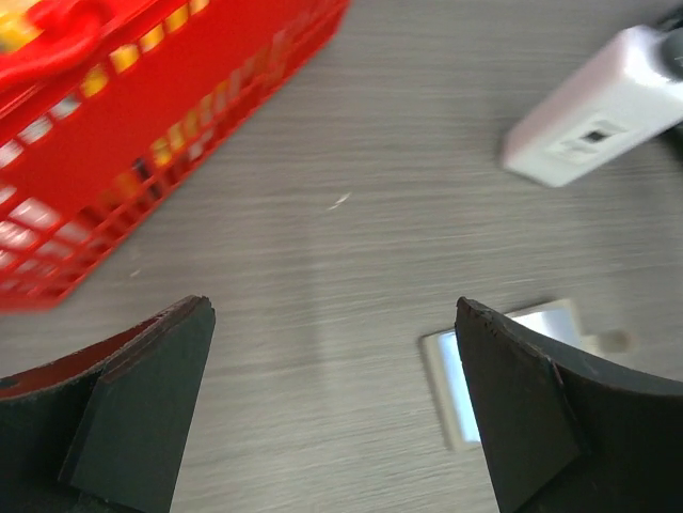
Prompt: Along the viewing direction, how far away is the point at (612, 373)? I need it in cm.
Response: about 8.2 cm

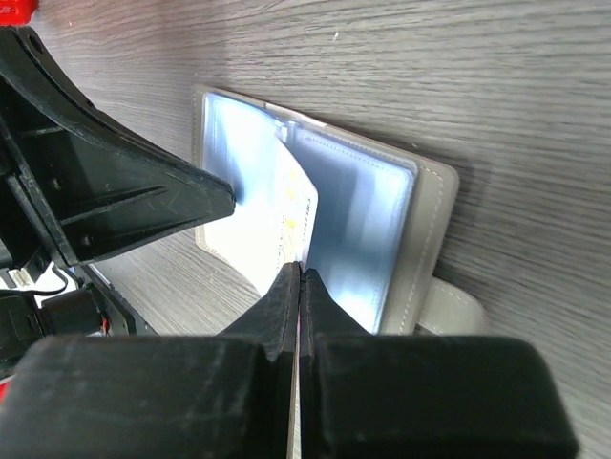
Prompt: Along the viewing direction, how far away is the point at (551, 182)? I need it in cm.
Response: about 10.4 cm

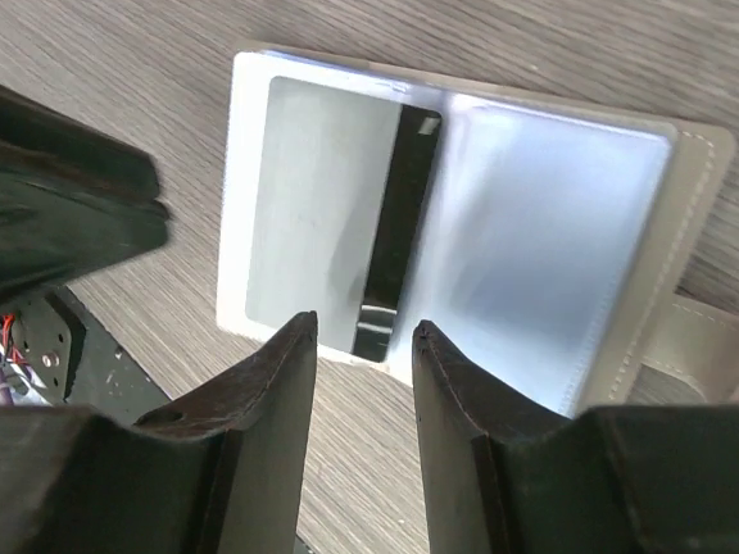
Prompt: Along the viewing direction, how far away is the point at (271, 289)? I need it in cm.
Response: about 18.4 cm

